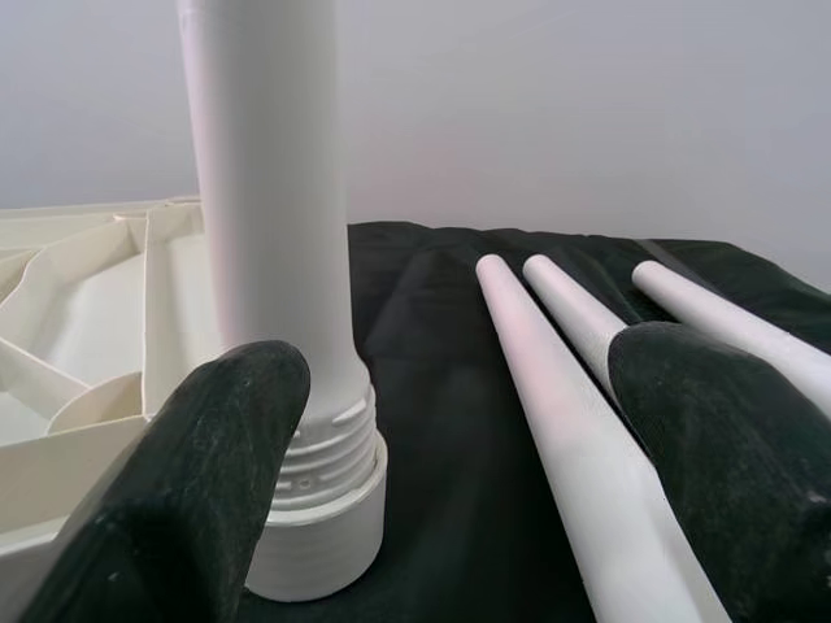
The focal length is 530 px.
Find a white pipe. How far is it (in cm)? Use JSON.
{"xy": [257, 55], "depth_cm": 11.4}
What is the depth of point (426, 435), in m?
0.241
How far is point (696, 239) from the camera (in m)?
0.590
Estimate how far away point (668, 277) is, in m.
0.408
